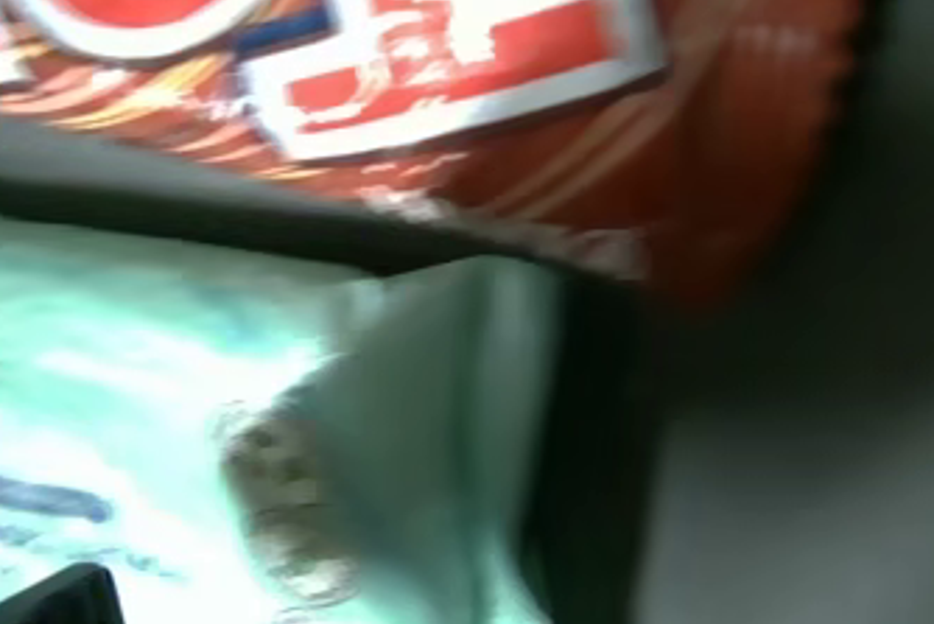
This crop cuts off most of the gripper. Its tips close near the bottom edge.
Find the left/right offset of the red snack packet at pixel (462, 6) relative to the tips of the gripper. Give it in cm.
Left 0.5 centimeters
